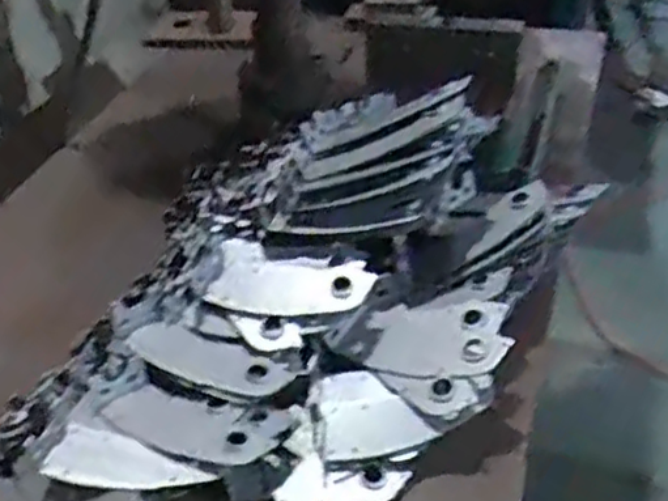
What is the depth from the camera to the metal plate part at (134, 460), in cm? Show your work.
Edge pixels: (56, 444), (211, 480)
Real size across the line of sight ≈ 14.4 cm
Size in pixels = √((211 - 56)² + (480 - 444)²) = 159 px
Focal length ≈ 860 px
Distance = focal length × real size / size in pixels = 860 × 14.4 / 159 = 77.9 cm
